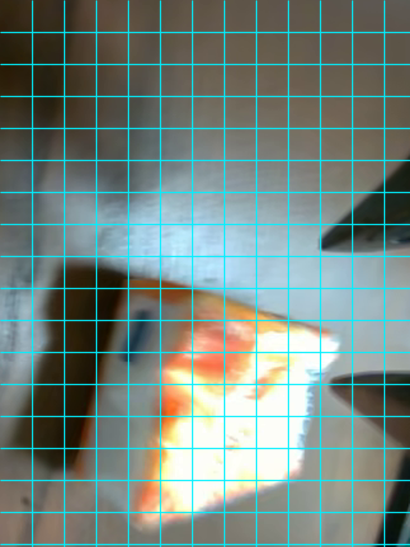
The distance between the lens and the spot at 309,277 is seventeen centimetres.
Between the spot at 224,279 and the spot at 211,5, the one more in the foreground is the spot at 211,5.
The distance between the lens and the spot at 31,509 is nine centimetres.
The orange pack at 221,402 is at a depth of nine centimetres.
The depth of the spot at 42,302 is nine centimetres.
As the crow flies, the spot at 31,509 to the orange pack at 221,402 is five centimetres.
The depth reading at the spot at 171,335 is eight centimetres.
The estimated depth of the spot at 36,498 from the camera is nine centimetres.
